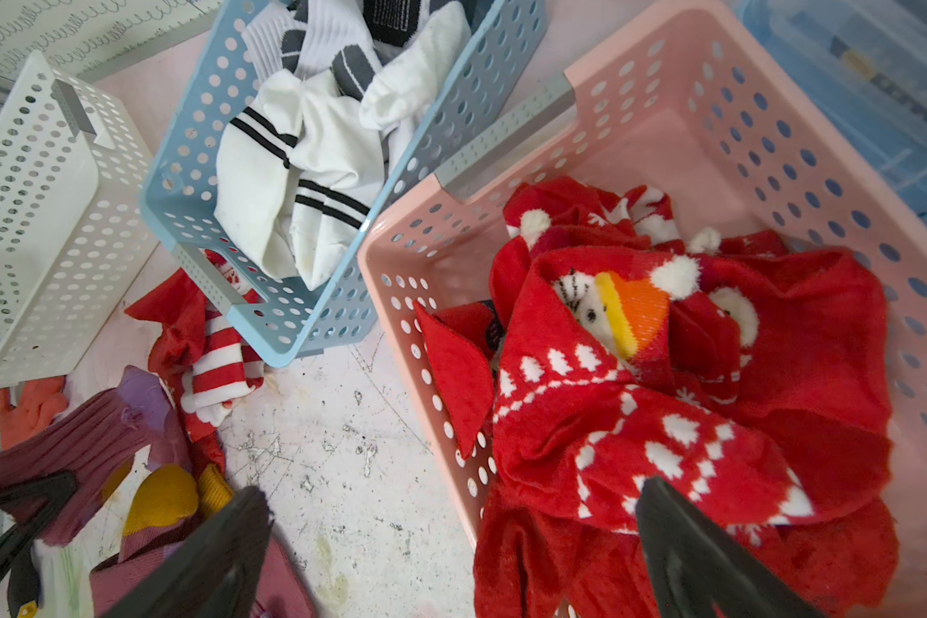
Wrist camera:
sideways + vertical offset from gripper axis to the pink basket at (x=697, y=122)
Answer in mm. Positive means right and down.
143, -66
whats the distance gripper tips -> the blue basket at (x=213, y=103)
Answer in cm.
34.9
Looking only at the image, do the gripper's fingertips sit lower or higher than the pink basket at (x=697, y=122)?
lower
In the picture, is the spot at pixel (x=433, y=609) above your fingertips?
no
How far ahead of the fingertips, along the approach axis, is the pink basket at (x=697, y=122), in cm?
17.9
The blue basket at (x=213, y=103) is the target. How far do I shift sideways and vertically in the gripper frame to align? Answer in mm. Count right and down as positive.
-195, -70
